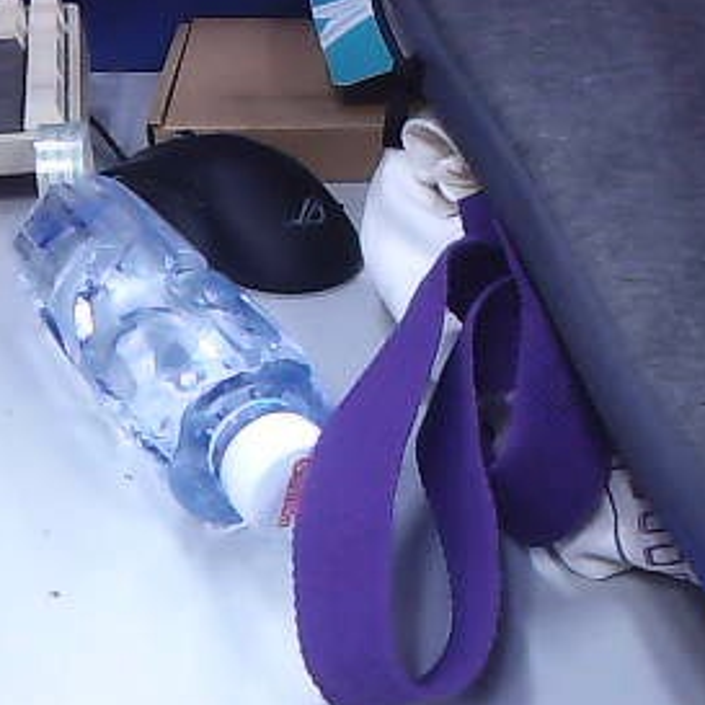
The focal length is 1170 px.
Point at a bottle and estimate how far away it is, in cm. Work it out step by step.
Position in the image: (194, 370)
Edges: (106, 403), (247, 294)
Size in pixels = sqrt((247 - 106)**2 + (403 - 294)**2) = 178 px
Actual size ~ 4.9 cm
Distance = focal length * actual size / size in pixels = 1170 * 4.9 / 178 = 32.2 cm
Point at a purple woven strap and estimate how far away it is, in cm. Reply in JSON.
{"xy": [520, 473], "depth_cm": 30.5}
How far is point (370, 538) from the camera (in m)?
0.251
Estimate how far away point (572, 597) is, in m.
0.318
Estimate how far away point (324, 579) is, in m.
0.259
